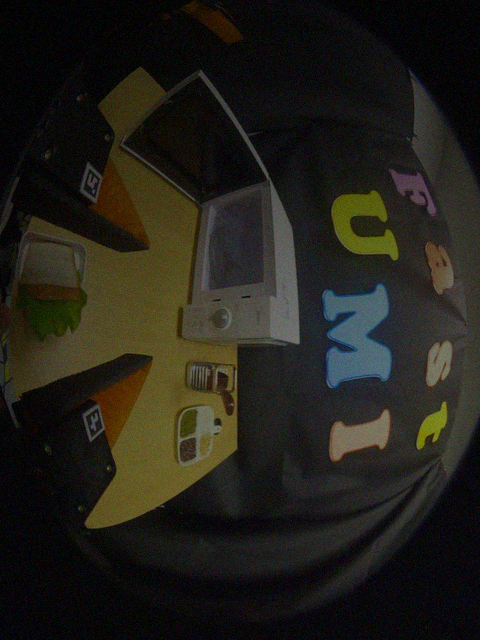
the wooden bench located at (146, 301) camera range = 37.4 cm
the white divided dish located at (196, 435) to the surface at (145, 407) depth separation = 11.7 cm
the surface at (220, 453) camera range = 60.1 cm
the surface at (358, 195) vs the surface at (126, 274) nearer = The surface at (126, 274)
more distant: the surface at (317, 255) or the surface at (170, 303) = The surface at (317, 255)
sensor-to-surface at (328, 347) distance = 68.2 cm
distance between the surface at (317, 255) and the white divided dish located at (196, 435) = 73.2 cm
